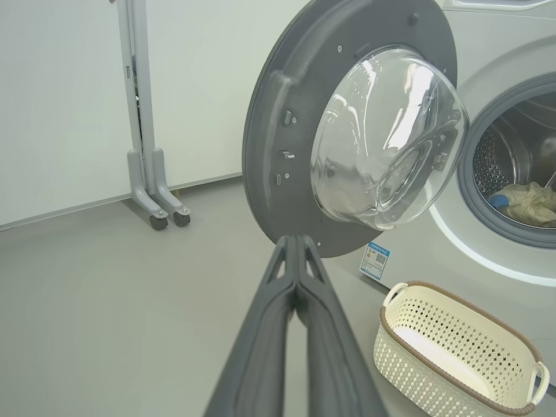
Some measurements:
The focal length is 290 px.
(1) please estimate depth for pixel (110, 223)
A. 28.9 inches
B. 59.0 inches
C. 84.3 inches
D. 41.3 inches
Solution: D.
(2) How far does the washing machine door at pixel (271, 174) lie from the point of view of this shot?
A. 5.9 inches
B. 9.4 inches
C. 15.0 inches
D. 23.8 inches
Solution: C.
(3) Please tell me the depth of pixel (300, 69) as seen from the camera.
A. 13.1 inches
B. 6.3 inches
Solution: A.
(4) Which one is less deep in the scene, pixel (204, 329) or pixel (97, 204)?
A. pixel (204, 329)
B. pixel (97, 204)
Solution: A.
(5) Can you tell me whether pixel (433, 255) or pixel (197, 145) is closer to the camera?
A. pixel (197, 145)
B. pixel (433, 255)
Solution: B.
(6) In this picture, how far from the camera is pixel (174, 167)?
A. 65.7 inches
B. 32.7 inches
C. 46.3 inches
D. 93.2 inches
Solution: C.
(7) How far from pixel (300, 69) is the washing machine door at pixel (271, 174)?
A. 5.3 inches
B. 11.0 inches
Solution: A.
